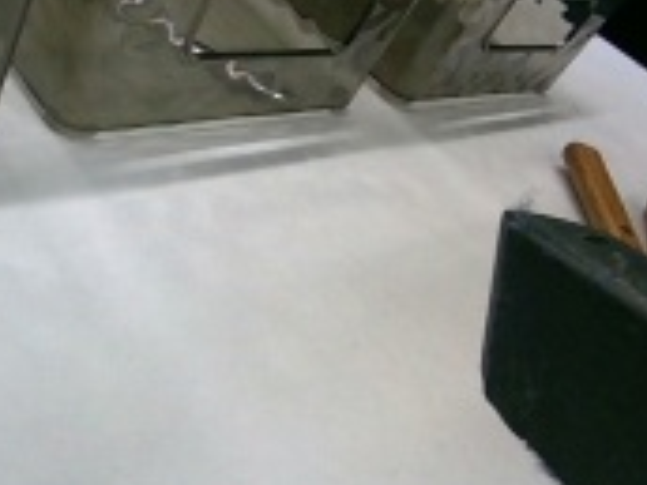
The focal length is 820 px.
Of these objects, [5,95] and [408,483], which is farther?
[5,95]

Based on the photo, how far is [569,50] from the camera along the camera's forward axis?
46.5 centimetres

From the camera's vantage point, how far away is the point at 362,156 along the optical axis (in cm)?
33.7

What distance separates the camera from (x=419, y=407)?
0.800 feet

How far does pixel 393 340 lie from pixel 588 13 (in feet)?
0.83

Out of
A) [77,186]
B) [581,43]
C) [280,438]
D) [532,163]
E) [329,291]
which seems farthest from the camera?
[581,43]

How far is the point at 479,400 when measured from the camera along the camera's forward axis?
0.26 meters

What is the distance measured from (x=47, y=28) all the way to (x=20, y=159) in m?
0.04

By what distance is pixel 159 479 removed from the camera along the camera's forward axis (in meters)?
0.18

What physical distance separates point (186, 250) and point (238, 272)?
17 millimetres

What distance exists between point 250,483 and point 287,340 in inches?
2.03

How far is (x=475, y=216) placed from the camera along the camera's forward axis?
1.134 feet

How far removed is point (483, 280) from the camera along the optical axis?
1.028ft

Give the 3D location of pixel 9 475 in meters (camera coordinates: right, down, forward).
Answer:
(-0.065, 0.049, 0.162)

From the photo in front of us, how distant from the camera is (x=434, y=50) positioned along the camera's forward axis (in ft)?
1.22

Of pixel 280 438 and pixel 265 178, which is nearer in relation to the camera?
pixel 280 438

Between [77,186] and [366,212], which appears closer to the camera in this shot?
[77,186]

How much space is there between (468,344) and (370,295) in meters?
0.04

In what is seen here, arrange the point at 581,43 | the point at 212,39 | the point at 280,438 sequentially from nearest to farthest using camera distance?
the point at 280,438 → the point at 212,39 → the point at 581,43

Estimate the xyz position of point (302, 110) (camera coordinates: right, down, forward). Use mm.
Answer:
(-9, -53, 334)

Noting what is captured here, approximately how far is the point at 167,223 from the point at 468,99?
0.23m

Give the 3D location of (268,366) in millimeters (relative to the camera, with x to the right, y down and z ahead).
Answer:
(-15, 34, 225)

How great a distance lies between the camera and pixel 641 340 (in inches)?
3.42
